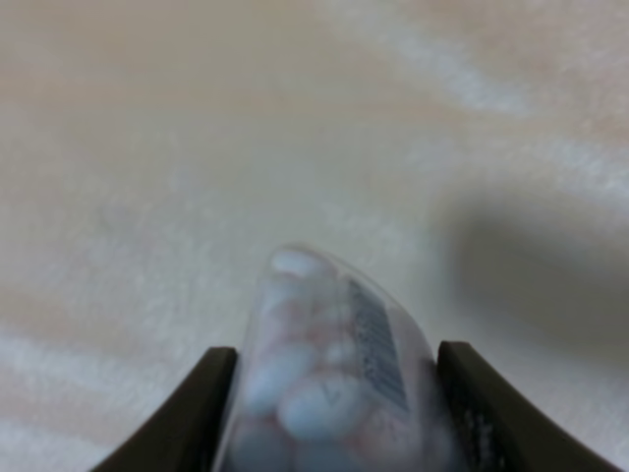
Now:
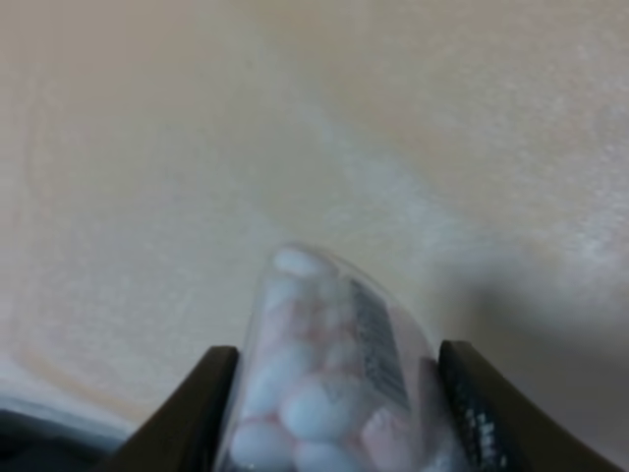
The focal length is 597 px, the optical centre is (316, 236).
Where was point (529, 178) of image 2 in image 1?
[65, 296]
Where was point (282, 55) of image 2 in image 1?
out of view
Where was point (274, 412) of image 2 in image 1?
moved
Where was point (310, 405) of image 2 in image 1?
moved
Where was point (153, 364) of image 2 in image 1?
out of view
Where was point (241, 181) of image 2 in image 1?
out of view
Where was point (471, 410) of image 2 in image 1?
on the gripper
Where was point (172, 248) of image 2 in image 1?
out of view
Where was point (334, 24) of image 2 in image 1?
out of view
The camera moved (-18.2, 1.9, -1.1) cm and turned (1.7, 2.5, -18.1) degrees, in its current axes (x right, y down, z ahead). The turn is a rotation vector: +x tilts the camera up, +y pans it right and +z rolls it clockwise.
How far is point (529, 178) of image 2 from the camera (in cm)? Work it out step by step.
In image 1: (65, 296)
Lens distortion: small
Without the rotation = (65, 296) rotated by (-1.7, -2.5, 18.1) degrees = (25, 228)
Parallax in x = 25 − 529 = -504 px
Pixels from centre = 25 − 316 = -291 px
Depth = (focal length × move right − pixels from centre × move ahead) ÷ parallax = (597 × (-18.2) − (-291) × (-1.1)) ÷ (-504) = (-10865.4 − 320.1) ÷ (-504) = -11185.5 ÷ (-504) = 22.2 cm
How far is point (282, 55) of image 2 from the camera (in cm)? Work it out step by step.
In image 1: out of view, so can't triangulate
Estimated depth ≈ 21.9 cm
